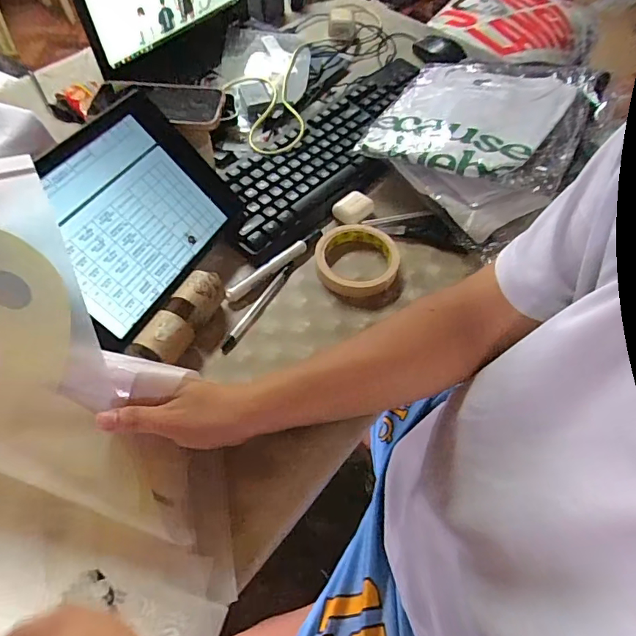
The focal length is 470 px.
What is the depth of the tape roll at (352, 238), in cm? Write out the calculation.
Opposite edges: (315, 260), (400, 260)
Actual size across the line of sight: about 9.9 cm
Apparent size = 400 - 315 = 85 px
Distance = focal length * actual size / apparent size = 470 * 9.9 / 85 = 54.7 cm
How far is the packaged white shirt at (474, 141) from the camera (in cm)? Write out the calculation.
Opposite edges: (586, 69), (460, 229)
Actual size across the line of sight: about 26.0 cm
Apparent size = sqrt((586 - 460)^2 + (229 - 69)^2) = 204 px
Distance = focal length * actual size / apparent size = 470 * 26.0 / 204 = 59.9 cm
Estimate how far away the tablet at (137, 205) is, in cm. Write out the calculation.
Opposite edges: (93, 325), (236, 197)
Actual size across the line of sight: about 19.0 cm
Apparent size = sqrt((236 - 93)^2 + (325 - 197)^2) = 192 px
Distance = focal length * actual size / apparent size = 470 * 19.0 / 192 = 46.5 cm
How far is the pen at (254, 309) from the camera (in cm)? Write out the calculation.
Opposite edges: (293, 264), (222, 353)
Actual size across the line of sight: about 12.4 cm
Apparent size = sqrt((293 - 222)^2 + (353 - 264)^2) = 114 px
Distance = focal length * actual size / apparent size = 470 * 12.4 / 114 = 51.1 cm
